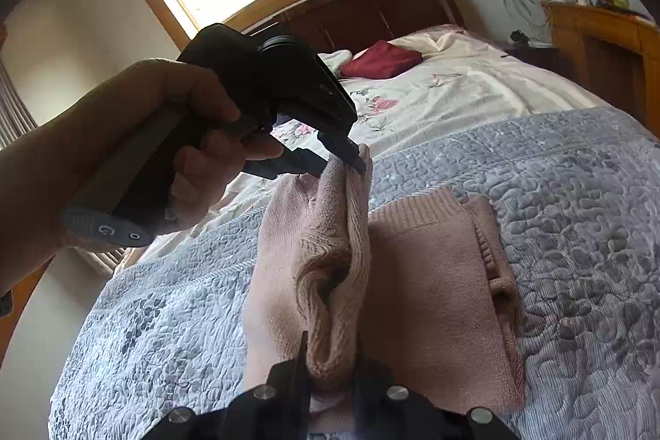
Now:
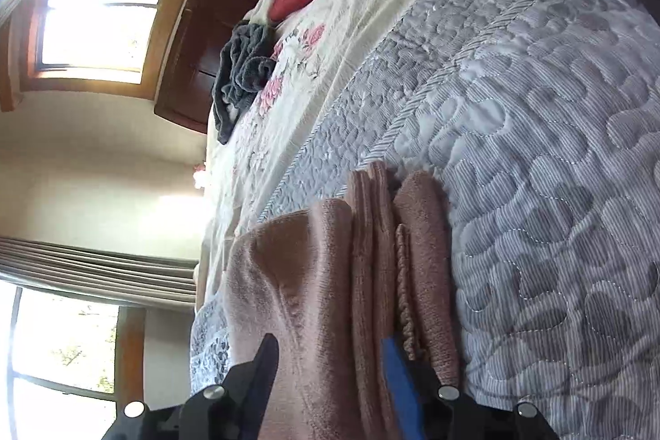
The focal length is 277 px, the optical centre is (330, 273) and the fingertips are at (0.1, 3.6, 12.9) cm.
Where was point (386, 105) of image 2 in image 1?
[460, 164]
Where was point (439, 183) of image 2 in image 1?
[492, 206]
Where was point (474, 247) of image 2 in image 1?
[515, 231]
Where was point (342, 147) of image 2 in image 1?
[409, 176]
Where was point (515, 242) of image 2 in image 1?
[538, 231]
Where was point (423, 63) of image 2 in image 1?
[490, 155]
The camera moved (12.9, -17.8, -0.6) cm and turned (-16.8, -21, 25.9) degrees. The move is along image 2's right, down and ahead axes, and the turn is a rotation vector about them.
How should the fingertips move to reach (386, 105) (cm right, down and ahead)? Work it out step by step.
Same point in image 1: (460, 164)
Lens distortion: too large to triangulate
Depth by eye ≈ 21.3 cm
Right of the camera ≈ 5.0 cm
Down from the camera ≈ -15.1 cm
Offset = (right, down, depth) − fingertips = (5.0, -15.1, 21.3) − (0.1, 3.6, 12.9) = (4.9, -18.7, 8.4) cm
If I closed now, would that point be between the fingertips? no
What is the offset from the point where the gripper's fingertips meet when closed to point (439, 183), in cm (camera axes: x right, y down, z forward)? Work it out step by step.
Same point in image 1: (492, 206)
Lens distortion: too large to triangulate
Depth by eye ≈ 15.8 cm
Right of the camera ≈ 6.8 cm
Down from the camera ≈ -5.7 cm
Offset = (right, down, depth) − fingertips = (6.8, -5.7, 15.8) − (0.1, 3.6, 12.9) = (6.7, -9.3, 2.9) cm
If I closed now, would that point be between the fingertips? no
